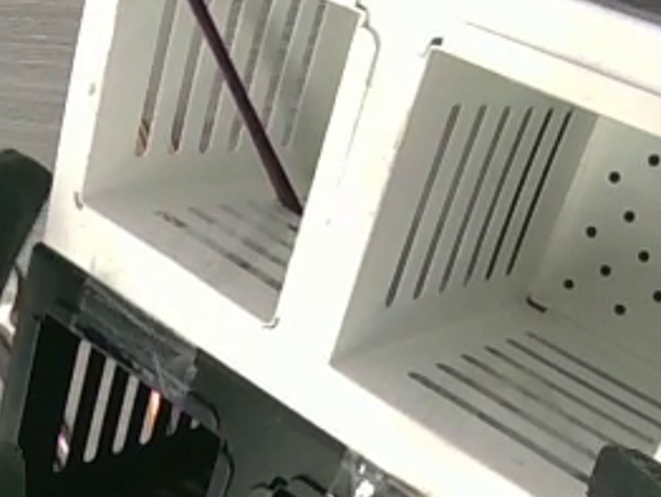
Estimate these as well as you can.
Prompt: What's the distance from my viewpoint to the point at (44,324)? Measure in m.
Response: 0.287 m

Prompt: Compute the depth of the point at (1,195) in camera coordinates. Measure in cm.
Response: 26.5 cm

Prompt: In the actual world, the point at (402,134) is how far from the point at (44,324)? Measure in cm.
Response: 13.3 cm

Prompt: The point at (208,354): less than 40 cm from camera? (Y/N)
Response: Y

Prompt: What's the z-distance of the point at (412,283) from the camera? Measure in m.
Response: 0.244 m

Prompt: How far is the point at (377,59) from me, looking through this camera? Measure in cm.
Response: 21.2 cm

